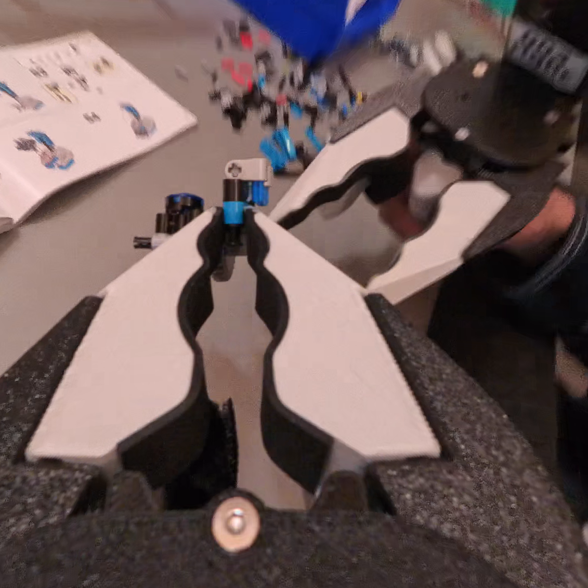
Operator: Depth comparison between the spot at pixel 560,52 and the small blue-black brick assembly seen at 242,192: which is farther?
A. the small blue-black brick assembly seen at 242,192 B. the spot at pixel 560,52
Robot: B
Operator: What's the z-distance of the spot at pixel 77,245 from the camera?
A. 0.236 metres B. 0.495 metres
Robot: A
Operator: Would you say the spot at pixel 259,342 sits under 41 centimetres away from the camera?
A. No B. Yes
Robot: B
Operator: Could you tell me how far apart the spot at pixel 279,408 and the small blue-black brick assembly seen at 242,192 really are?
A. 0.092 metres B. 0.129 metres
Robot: A
